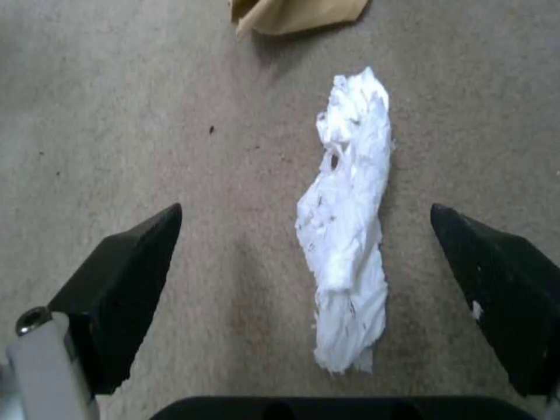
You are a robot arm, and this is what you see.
Judging by eye, the spot at x=492, y=155 is 6.2 in from the camera.
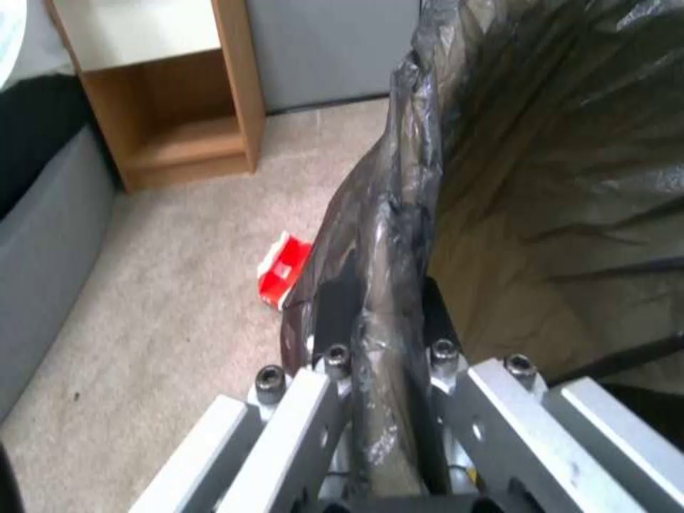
Judging by eye, the spot at x=48, y=60 is 30.5 in from the camera.
